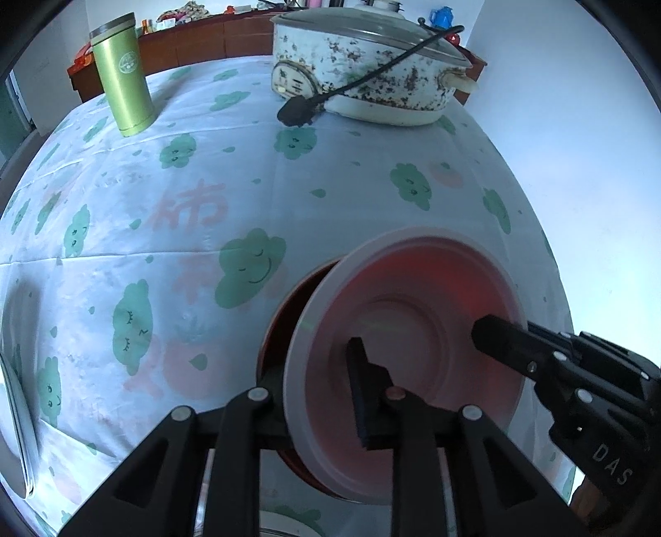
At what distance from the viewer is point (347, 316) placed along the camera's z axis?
121 mm

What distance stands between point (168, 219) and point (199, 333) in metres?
0.106

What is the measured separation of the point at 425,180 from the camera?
0.241 metres

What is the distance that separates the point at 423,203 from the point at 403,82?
141 millimetres

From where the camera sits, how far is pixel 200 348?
0.497 ft

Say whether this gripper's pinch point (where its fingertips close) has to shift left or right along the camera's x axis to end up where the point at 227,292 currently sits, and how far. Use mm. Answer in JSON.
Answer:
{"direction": "left", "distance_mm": 67}

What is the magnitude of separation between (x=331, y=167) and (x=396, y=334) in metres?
0.172

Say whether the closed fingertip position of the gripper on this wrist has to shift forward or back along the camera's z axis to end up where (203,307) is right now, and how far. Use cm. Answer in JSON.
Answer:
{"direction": "forward", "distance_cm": 3.1}

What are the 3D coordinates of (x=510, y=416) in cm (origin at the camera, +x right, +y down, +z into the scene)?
(9.1, 6.5, 8.5)

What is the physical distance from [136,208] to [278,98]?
0.762ft

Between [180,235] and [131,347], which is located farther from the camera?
[180,235]

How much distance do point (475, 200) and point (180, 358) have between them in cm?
32.5

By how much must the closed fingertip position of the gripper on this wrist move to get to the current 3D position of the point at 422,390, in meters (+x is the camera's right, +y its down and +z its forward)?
(0.058, 0.028, 0.001)

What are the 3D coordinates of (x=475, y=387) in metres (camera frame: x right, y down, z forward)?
(0.083, 0.057, 0.111)

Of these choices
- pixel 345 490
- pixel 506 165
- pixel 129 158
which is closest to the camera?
pixel 345 490

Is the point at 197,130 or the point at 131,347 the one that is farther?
the point at 197,130

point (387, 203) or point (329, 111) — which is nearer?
point (387, 203)

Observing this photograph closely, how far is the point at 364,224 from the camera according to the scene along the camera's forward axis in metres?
0.206

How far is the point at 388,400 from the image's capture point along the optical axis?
7.3 cm

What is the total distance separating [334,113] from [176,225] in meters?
0.234

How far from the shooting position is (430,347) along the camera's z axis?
132mm

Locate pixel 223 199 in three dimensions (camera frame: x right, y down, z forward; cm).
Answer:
(-8.6, -7.2, 19.8)

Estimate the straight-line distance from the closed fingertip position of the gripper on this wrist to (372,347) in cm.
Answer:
2.6

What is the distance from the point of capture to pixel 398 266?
0.368 feet

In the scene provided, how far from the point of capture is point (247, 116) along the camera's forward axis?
0.251 meters

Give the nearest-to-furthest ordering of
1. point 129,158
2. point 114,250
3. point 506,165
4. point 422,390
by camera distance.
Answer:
point 422,390 → point 114,250 → point 129,158 → point 506,165

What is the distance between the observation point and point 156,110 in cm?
25.2
